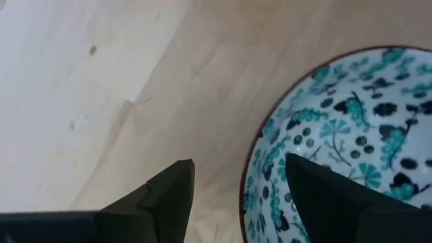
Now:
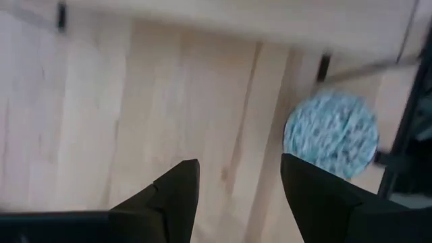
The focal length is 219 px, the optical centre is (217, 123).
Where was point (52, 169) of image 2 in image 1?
out of view
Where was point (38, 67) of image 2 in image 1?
out of view
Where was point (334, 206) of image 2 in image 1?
on the gripper
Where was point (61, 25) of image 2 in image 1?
out of view
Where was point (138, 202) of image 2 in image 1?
on the gripper
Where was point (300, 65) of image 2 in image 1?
out of view
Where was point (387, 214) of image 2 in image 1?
on the gripper
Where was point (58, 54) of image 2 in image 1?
out of view
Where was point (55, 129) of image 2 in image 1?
out of view
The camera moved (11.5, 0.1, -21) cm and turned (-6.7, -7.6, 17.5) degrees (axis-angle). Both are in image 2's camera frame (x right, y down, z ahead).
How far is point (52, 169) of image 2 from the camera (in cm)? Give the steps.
In image 1: out of view, so can't triangulate
Estimated depth ≈ 36.7 cm
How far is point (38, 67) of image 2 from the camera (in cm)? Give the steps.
In image 1: out of view, so can't triangulate
Estimated depth ≈ 34.5 cm
